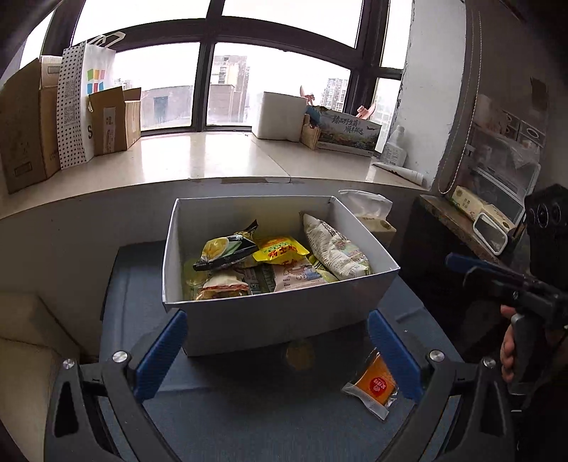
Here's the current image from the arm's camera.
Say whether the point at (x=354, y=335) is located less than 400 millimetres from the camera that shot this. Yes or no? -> yes
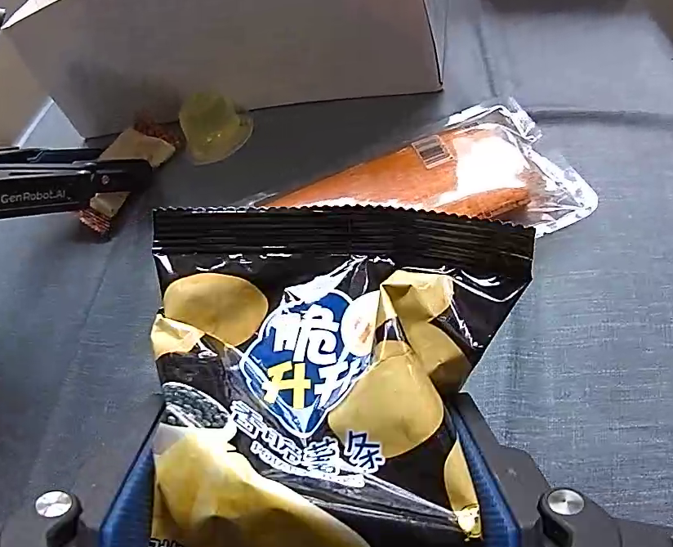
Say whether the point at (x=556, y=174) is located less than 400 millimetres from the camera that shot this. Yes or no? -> yes
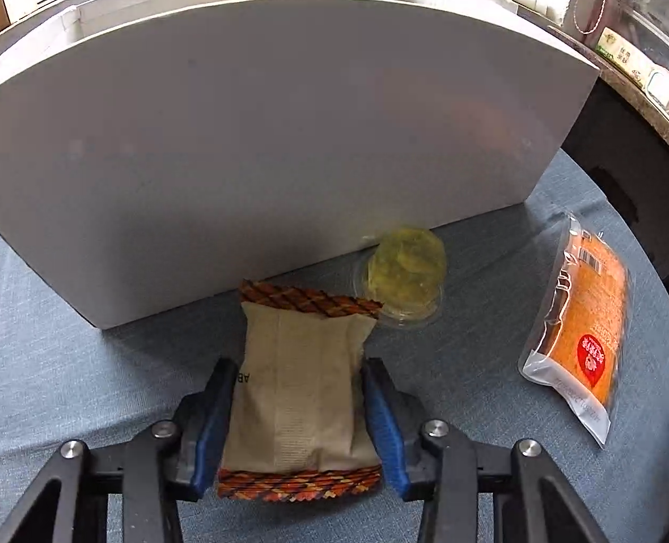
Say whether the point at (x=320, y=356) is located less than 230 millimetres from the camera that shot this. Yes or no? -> yes
